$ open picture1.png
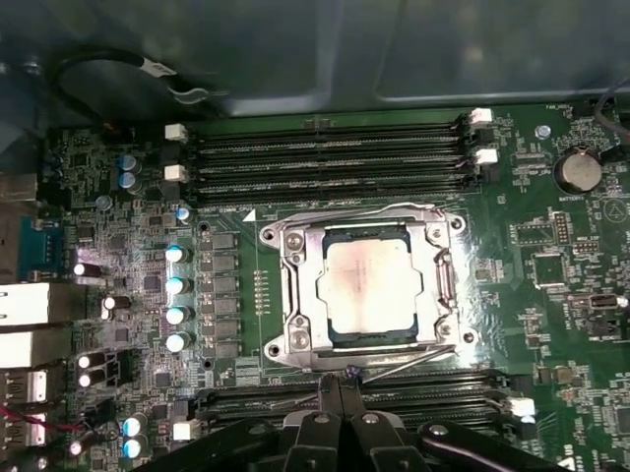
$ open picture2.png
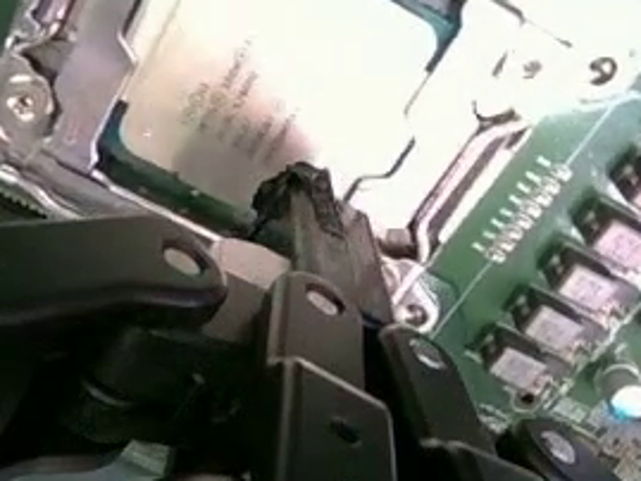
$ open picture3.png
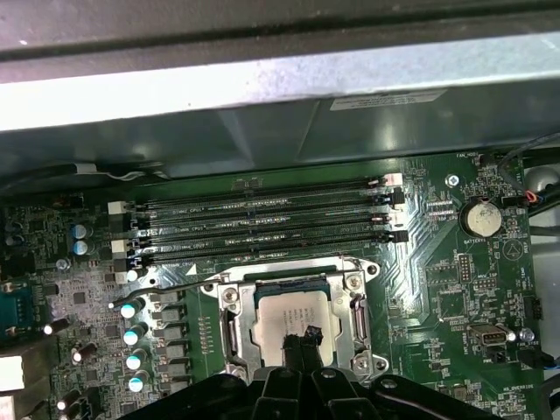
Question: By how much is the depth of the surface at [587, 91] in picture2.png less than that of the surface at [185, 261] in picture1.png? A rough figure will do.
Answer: 28 mm

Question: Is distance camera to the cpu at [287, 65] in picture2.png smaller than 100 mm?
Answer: no

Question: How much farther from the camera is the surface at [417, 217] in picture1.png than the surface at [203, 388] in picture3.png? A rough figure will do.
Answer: 95 mm

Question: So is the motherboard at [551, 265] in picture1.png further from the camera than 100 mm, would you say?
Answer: yes

